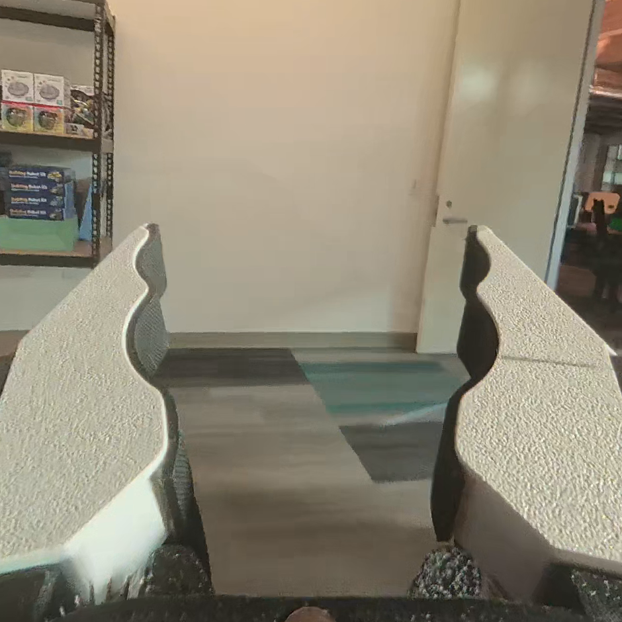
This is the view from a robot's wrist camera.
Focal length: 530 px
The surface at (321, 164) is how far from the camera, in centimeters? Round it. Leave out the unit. 319
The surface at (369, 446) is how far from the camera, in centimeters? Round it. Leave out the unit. 236
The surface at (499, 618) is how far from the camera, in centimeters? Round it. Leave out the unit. 5
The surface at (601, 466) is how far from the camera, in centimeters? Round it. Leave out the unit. 7
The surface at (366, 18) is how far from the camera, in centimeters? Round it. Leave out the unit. 301
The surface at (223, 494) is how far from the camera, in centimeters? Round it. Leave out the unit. 194
